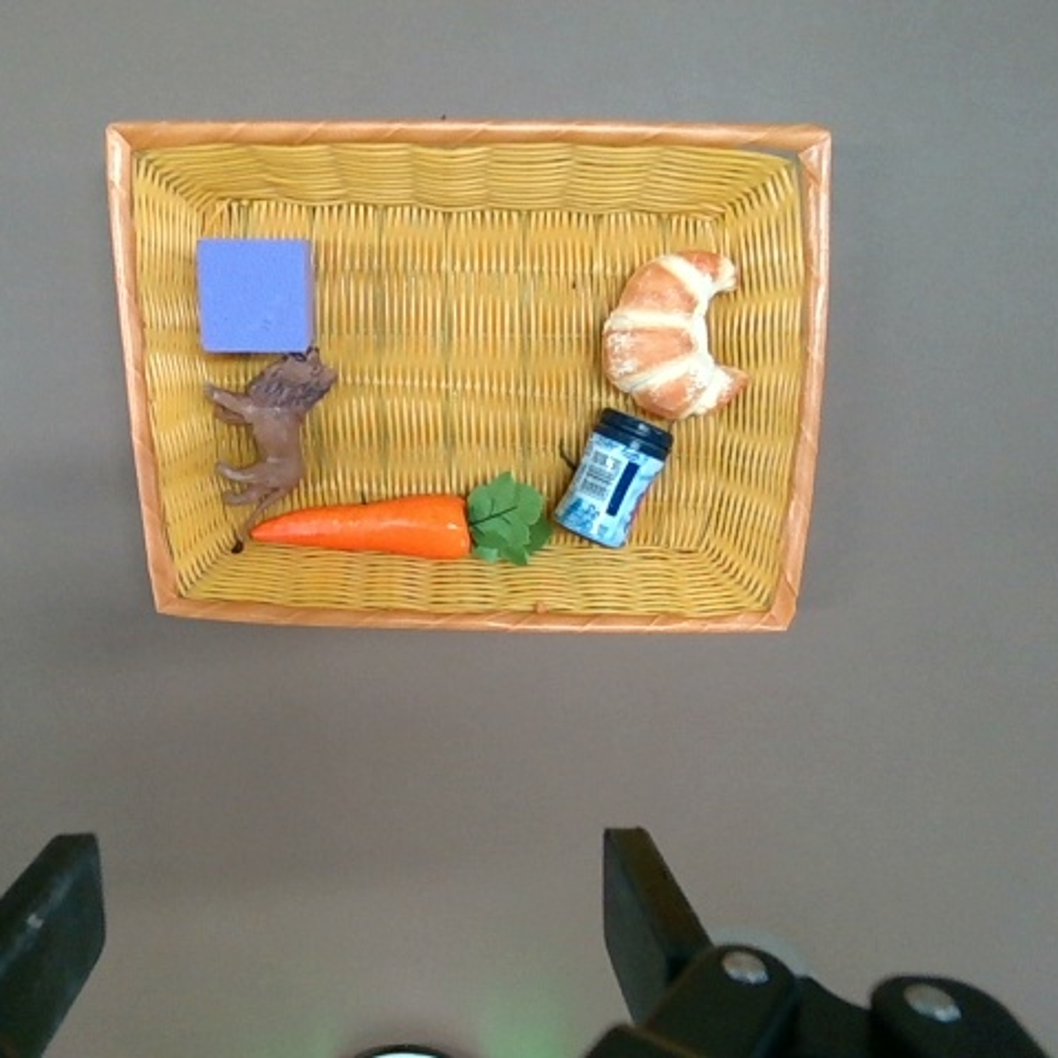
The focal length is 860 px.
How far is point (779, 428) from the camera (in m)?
0.504
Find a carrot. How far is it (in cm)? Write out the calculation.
Location: (424, 527)
Opposite edges: (256, 526), (468, 526)
Apparent span = 468 - 256 = 212 px
Real span ≈ 13.6 cm
Depth = focal length × real span / apparent span = 860 × 13.6 / 212 = 55.2 cm
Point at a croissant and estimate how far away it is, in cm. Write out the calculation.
Location: (660, 362)
Opposite edges: (663, 256), (680, 418)
Apparent span = √((680 - 663)² + (418 - 256)²) = 163 px
Real span ≈ 9.4 cm
Depth = focal length × real span / apparent span = 860 × 9.4 / 163 = 49.6 cm
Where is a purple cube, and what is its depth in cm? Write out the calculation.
Location: (254, 281)
Opposite edges: (199, 295), (311, 295)
Apparent span = 311 - 199 = 112 px
Real span ≈ 6.2 cm
Depth = focal length × real span / apparent span = 860 × 6.2 / 112 = 47.6 cm
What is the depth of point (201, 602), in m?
0.519
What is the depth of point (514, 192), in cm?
49.5
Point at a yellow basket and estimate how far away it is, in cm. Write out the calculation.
Location: (479, 247)
Opposite edges: (125, 371), (820, 379)
Apparent span = √((820 - 125)² + (379 - 371)²) = 695 px
Real span ≈ 39.3 cm
Depth = focal length × real span / apparent span = 860 × 39.3 / 695 = 48.6 cm
